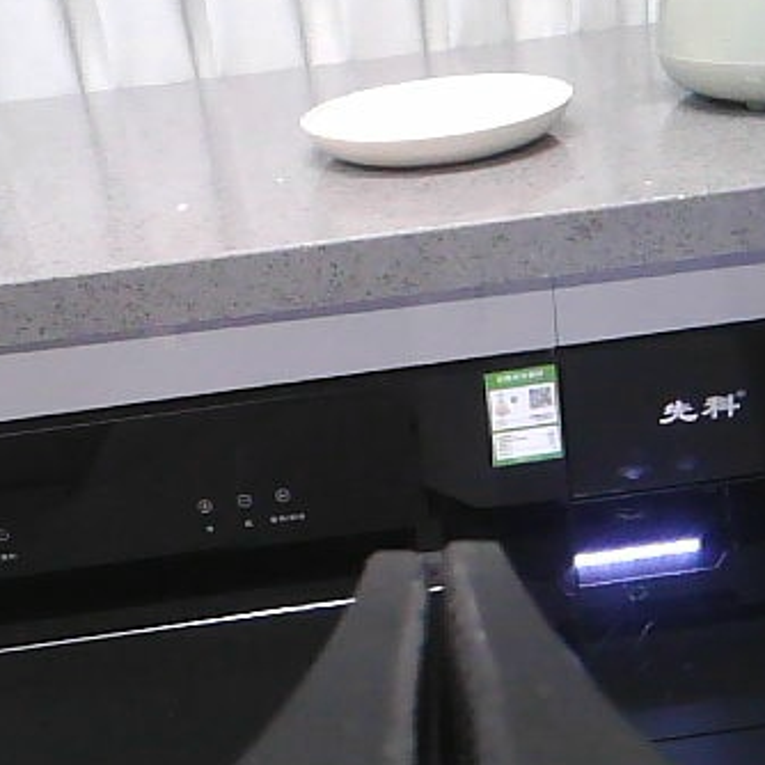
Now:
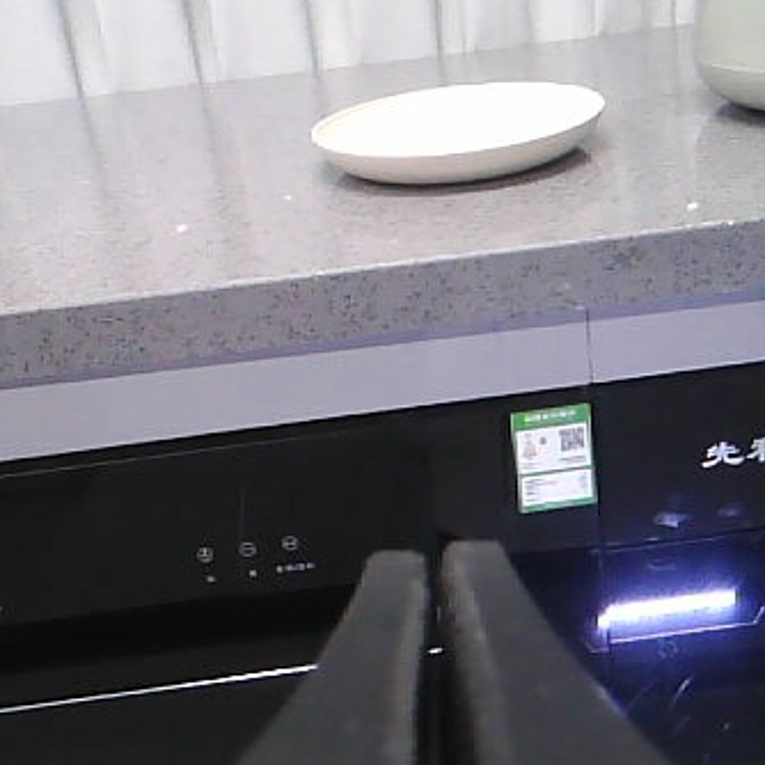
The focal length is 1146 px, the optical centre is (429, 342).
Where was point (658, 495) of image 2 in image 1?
[621, 450]
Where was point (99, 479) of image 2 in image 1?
[108, 436]
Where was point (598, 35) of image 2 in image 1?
[575, 33]
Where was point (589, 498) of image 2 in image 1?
[557, 452]
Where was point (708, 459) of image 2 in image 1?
[666, 416]
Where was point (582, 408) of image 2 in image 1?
[549, 369]
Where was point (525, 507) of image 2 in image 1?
[499, 461]
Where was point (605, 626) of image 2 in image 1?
[574, 572]
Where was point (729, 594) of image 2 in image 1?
[692, 541]
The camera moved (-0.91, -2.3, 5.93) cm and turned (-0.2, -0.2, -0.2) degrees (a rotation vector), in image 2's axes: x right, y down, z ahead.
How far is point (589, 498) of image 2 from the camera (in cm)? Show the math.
In image 1: (557, 452)
Lens distortion: small
Corrected for the turn = (557, 452) rotated by (0.2, 0.2, 0.2) degrees = (561, 448)
Shift in y = 448 - 498 = -50 px
Pixels from centre = 448 - 342 = 106 px
Depth = (focal length · move down - pixels from centre · move ahead) / shift = (1146 · (-2.3) - 106 · 5.93) / (-50) = (-2635.8 - 628.58) / (-50) = -3264.38 / (-50) = 65.3 cm
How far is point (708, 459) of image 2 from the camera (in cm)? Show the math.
In image 1: (666, 416)
Lens distortion: small
Corrected for the turn = (666, 416) rotated by (0.2, 0.2, 0.2) degrees = (670, 413)
Shift in y = 413 - 459 = -46 px
Pixels from centre = 413 - 342 = 71 px
Depth = (focal length · move down - pixels from centre · move ahead) / shift = (1146 · (-2.3) - 71 · 5.93) / (-46) = (-2635.8 - 421.03) / (-46) = -3056.83 / (-46) = 66.5 cm
